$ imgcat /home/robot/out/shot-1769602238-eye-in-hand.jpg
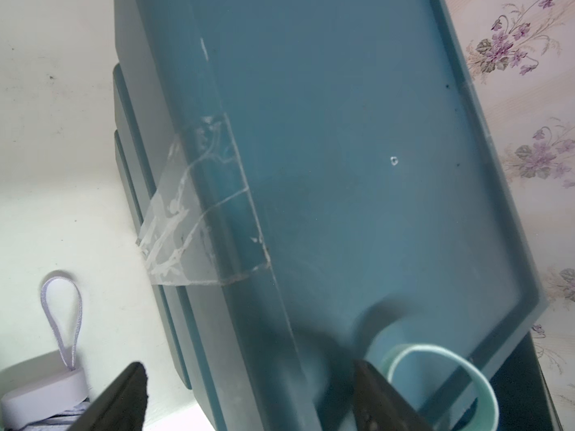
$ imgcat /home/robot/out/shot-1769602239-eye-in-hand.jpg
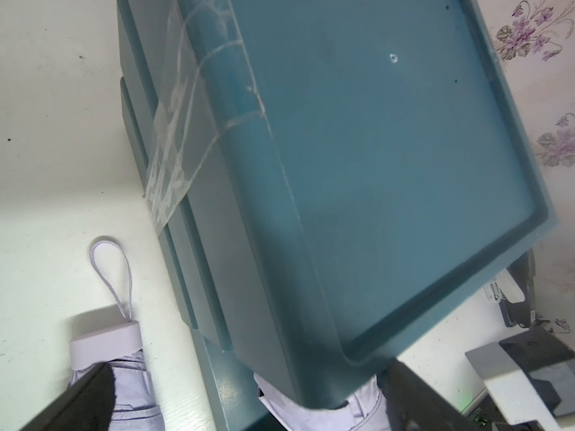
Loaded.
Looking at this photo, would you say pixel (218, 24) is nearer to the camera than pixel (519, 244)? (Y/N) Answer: Y
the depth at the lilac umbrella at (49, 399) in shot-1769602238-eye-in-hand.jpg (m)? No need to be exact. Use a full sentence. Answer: The scene depth at the lilac umbrella at (49, 399) in shot-1769602238-eye-in-hand.jpg is 0.19 meters.
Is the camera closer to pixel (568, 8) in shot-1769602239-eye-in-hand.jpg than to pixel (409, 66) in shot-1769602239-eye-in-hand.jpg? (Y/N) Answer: N
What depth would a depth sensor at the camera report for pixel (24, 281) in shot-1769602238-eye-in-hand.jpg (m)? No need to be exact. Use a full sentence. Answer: The camera is separated from pixel (24, 281) in shot-1769602238-eye-in-hand.jpg by 0.21 meters.
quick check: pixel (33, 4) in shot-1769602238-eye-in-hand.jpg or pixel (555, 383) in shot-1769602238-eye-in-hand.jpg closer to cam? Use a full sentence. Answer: Of the two, pixel (33, 4) in shot-1769602238-eye-in-hand.jpg and pixel (555, 383) in shot-1769602238-eye-in-hand.jpg, the one nearest the camera is pixel (33, 4) in shot-1769602238-eye-in-hand.jpg.
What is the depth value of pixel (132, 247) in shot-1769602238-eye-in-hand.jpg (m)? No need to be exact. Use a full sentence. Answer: Seen from the camera, pixel (132, 247) in shot-1769602238-eye-in-hand.jpg lies at a depth of 0.26 meters.
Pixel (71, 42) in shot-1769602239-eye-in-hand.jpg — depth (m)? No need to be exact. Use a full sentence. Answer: The distance from the camera to pixel (71, 42) in shot-1769602239-eye-in-hand.jpg is 0.26 meters.
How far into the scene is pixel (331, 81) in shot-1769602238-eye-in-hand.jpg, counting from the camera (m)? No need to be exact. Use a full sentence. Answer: Relative to the camera, pixel (331, 81) in shot-1769602238-eye-in-hand.jpg sits at a depth of 0.12 meters.
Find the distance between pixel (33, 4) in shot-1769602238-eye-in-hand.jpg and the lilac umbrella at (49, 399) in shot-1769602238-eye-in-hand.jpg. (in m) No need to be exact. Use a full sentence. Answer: The distance separating pixel (33, 4) in shot-1769602238-eye-in-hand.jpg and the lilac umbrella at (49, 399) in shot-1769602238-eye-in-hand.jpg is roughly 0.35 meters.
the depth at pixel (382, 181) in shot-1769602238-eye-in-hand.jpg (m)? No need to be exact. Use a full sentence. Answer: In camera coordinates, pixel (382, 181) in shot-1769602238-eye-in-hand.jpg has a depth of 0.13 meters.
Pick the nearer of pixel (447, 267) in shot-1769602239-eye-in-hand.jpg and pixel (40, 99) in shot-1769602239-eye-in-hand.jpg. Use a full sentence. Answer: Comparing how far pixel (447, 267) in shot-1769602239-eye-in-hand.jpg and pixel (40, 99) in shot-1769602239-eye-in-hand.jpg are from the camera, the nearer is pixel (447, 267) in shot-1769602239-eye-in-hand.jpg.
